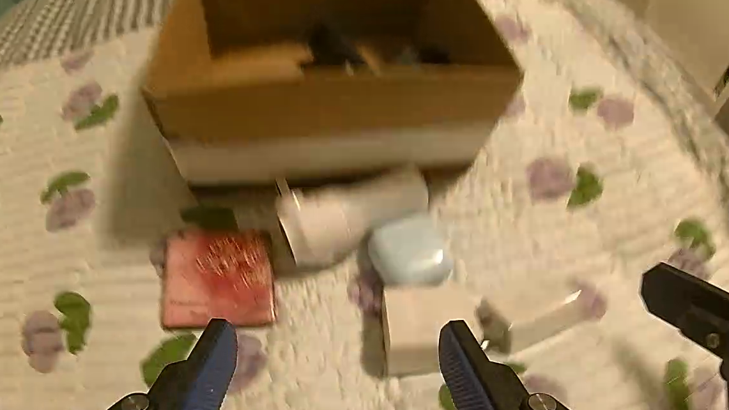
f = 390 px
Which side of the white adapter, right or left in the image, would need padding to protect it from a sideways knock against the white cylinder @ (351, 218)?
(1) right (2) left
(2) left
To remove the white adapter from the shot by discarding one half, left or right, which half goes?
(1) left (2) right
(2) right
